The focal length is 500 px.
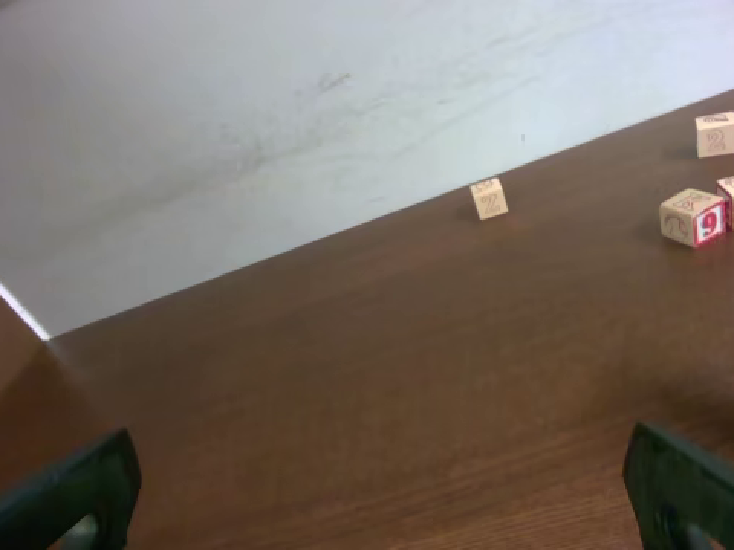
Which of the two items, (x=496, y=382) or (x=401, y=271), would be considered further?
(x=401, y=271)

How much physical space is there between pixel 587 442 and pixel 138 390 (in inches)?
16.80

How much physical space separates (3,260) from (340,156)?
47.1 centimetres

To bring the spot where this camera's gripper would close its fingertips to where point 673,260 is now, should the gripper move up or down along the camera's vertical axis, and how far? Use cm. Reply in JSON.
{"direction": "up", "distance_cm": 4.5}

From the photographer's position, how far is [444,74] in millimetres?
551

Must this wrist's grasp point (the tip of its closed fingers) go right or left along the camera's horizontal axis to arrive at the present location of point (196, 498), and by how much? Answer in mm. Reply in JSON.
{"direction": "left", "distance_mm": 122}

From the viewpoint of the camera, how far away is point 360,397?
0.371 meters

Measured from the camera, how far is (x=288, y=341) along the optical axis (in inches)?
18.69

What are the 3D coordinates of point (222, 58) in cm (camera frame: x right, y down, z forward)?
(-15.6, -23.5, 54.3)

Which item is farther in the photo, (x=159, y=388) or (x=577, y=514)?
(x=159, y=388)

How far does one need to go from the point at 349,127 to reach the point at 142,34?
23.7cm

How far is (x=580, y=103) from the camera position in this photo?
567 mm

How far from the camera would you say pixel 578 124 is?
0.580 metres

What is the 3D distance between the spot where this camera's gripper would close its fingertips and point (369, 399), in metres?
0.276

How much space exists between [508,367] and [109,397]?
1.338 ft

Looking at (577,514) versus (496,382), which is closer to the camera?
(577,514)

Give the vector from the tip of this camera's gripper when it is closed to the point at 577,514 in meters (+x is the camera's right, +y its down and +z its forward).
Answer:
(0.101, 0.084, 0.144)

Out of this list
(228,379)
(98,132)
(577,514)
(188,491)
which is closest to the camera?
(577,514)

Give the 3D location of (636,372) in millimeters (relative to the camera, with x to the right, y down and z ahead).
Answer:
(164, 59, 293)

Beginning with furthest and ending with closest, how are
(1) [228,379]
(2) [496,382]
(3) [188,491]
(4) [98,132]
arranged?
(4) [98,132], (1) [228,379], (3) [188,491], (2) [496,382]

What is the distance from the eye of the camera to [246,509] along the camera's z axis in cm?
32.3

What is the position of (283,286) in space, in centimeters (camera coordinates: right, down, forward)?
(-9.5, 1.3, 57.7)

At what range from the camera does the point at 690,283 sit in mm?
336

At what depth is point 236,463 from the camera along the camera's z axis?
363mm

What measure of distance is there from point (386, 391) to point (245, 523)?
126mm

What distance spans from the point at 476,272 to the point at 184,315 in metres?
0.365

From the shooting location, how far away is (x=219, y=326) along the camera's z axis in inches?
21.81
